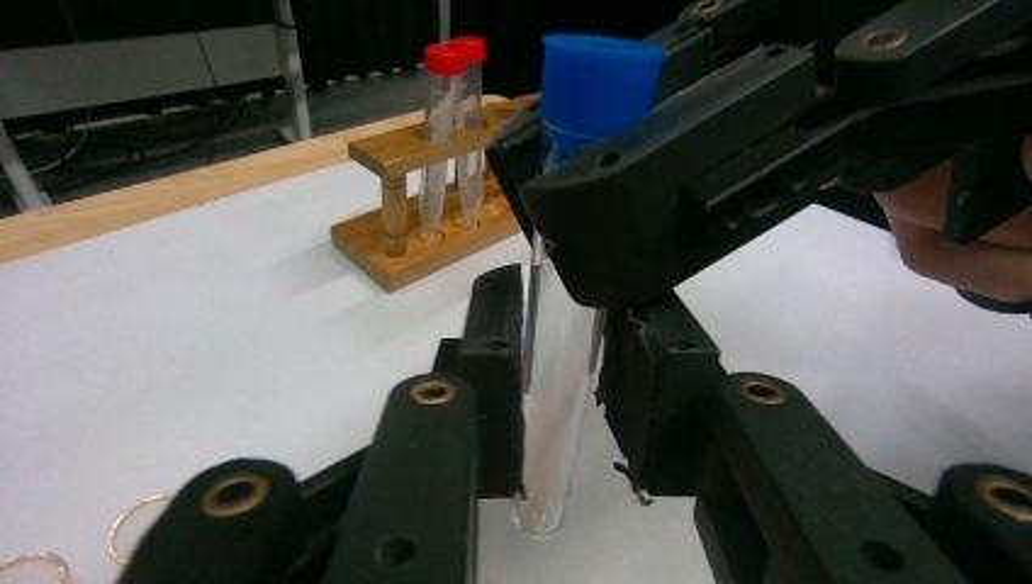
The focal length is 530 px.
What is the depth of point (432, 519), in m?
0.051
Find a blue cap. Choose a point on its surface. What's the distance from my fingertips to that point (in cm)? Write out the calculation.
Where the fingertips would meet: at (561, 328), depth ≈ 11.4 cm
Blue cap: at (599, 81), depth ≈ 5.5 cm
Ahead = object depth − fingertip depth = 5.5 − 11.4 = -5.9 cm
Right of the fingertips ≈ -0.1 cm
Down from the fingertips ≈ -3.0 cm
Total distance = √(ahead² + right² + down²) = √((-5.9)² + (-0.1)² + (-3.0)²) = 6.6 cm
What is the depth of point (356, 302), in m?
0.315
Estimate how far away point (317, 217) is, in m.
0.382
